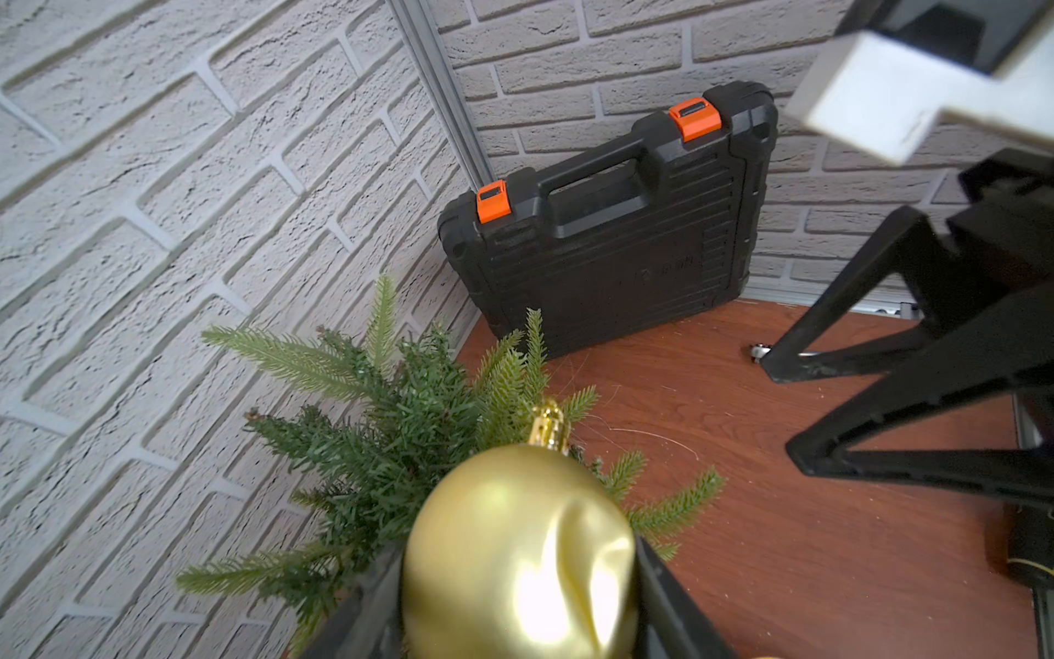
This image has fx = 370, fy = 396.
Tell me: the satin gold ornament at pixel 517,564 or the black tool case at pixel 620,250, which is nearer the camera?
The satin gold ornament.
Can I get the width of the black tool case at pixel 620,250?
37.3 cm.
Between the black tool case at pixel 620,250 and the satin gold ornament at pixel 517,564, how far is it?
45.5 cm.
